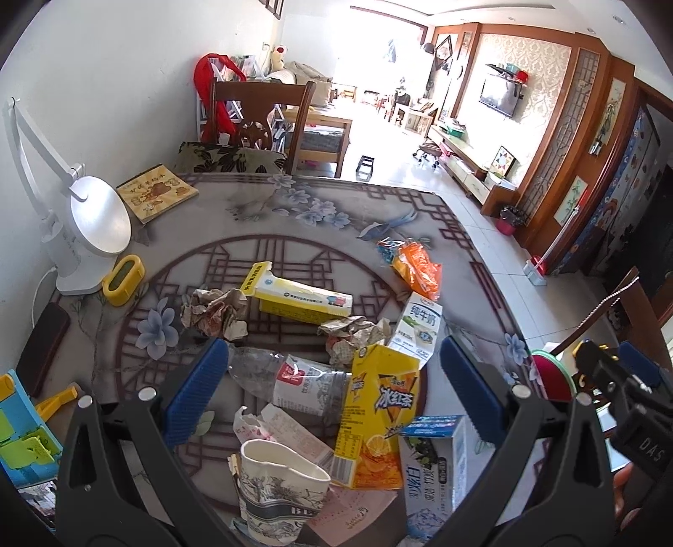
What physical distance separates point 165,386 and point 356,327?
0.805 feet

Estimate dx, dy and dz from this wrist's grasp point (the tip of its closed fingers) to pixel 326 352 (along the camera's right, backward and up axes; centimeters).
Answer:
(-1.0, -18.9, -7.9)

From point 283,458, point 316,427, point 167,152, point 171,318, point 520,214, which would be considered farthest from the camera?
point 520,214

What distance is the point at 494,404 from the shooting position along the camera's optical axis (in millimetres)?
61

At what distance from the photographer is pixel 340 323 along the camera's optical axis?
0.290m

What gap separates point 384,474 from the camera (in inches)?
6.21

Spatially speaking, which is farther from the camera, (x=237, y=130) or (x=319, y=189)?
(x=237, y=130)

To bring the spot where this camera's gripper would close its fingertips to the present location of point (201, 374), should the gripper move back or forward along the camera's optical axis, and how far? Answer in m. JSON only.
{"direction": "back", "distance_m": 0.051}

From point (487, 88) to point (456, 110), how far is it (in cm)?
89.1

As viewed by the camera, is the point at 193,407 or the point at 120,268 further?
the point at 120,268

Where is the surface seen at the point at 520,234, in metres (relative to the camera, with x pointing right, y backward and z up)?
(1.893, -2.127, 0.304)

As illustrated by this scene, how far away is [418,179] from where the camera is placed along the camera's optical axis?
2648 millimetres

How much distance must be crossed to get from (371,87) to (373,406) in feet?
17.679

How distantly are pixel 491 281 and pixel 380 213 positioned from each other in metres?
0.287

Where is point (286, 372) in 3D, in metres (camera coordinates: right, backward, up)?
(-0.047, -0.232, -0.105)

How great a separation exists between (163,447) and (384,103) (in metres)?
5.467

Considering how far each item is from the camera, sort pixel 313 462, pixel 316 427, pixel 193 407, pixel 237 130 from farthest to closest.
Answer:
pixel 237 130 > pixel 316 427 > pixel 313 462 > pixel 193 407

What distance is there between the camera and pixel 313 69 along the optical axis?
276.9cm

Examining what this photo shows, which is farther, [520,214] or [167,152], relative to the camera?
[520,214]

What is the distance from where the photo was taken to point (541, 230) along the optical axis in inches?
74.84

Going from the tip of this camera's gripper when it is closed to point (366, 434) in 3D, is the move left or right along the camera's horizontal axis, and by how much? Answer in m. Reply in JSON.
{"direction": "right", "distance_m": 0.025}

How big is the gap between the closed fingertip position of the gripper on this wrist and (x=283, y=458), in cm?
12.9

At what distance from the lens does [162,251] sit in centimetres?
38.3

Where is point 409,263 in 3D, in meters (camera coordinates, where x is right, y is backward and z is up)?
(0.117, -0.393, 0.001)

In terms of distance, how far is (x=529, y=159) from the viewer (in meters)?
1.997

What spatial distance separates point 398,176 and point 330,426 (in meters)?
2.663

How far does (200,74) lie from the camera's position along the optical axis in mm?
721
